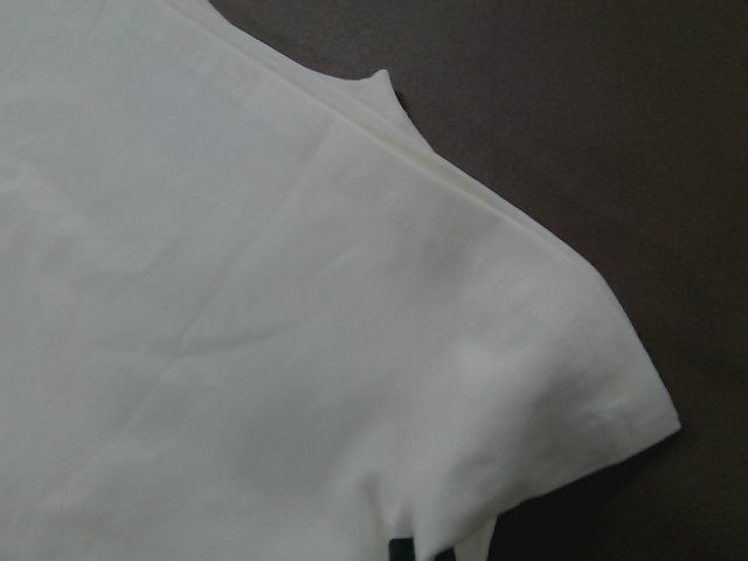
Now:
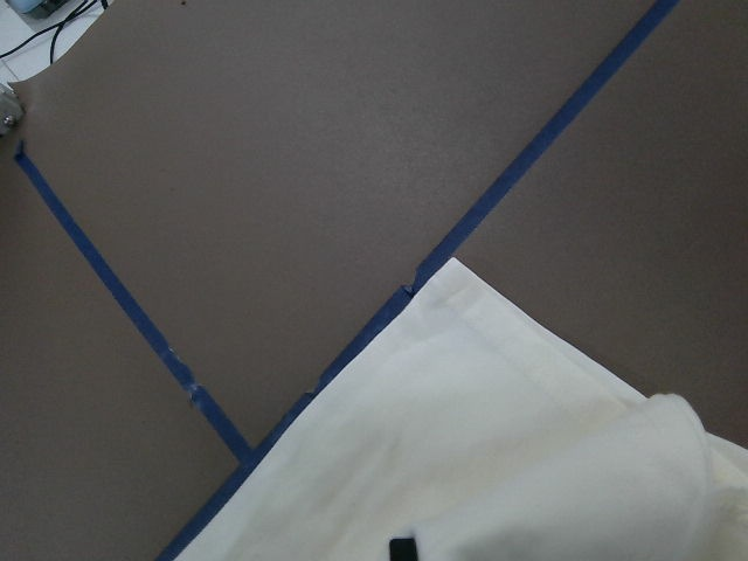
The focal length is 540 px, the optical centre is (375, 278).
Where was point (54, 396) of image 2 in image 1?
out of view
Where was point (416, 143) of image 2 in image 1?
out of view
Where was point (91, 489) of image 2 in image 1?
out of view
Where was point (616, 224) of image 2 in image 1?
out of view
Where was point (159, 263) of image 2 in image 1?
out of view
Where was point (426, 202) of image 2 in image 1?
out of view
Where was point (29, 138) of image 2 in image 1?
out of view
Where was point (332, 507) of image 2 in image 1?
[17, 285]
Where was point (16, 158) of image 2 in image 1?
out of view
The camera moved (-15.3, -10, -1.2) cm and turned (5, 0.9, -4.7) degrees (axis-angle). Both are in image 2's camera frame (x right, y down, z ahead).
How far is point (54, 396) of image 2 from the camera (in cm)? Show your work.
Same point in image 1: out of view, so can't triangulate
Estimated depth ≈ 35.5 cm
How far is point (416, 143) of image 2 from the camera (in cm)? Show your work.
Same point in image 1: out of view, so can't triangulate
Estimated depth ≈ 32.4 cm
